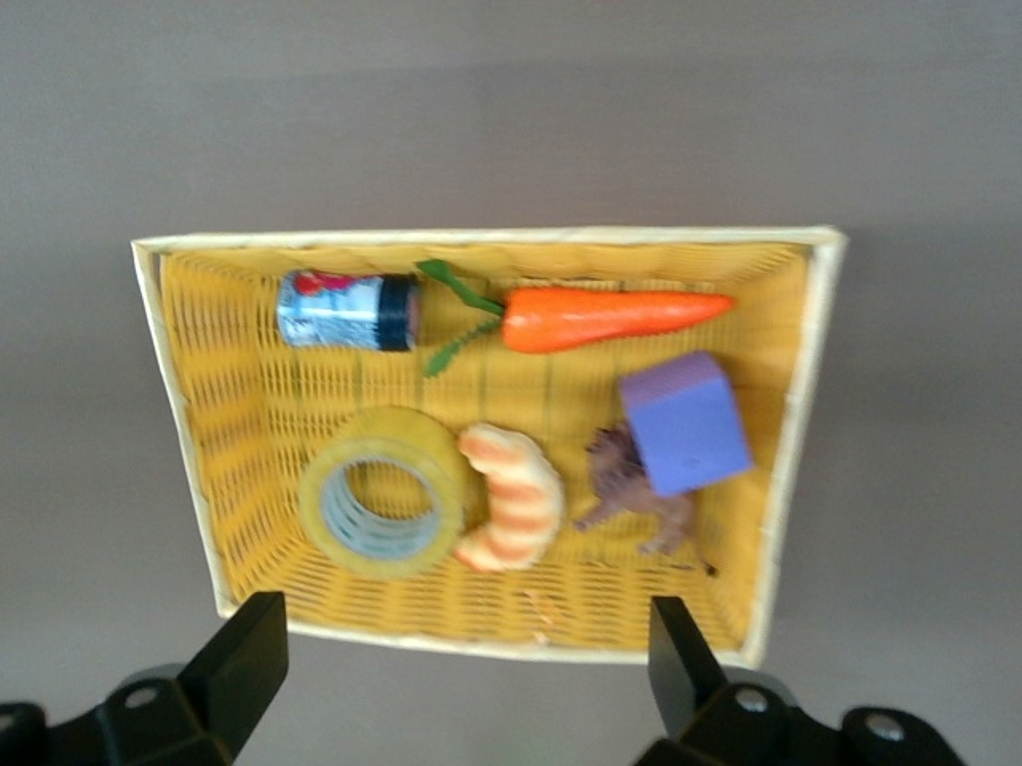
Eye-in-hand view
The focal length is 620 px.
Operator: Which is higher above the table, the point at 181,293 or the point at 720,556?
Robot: the point at 181,293
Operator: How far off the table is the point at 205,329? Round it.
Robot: 4cm
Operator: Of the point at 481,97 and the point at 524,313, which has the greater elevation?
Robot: the point at 524,313
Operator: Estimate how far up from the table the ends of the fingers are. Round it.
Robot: 27cm
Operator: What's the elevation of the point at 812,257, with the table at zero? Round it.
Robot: 6cm
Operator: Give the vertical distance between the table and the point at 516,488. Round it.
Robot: 4cm
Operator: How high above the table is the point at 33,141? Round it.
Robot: 0cm
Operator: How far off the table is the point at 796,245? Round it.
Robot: 6cm
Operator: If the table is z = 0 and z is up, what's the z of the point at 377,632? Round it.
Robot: 6cm
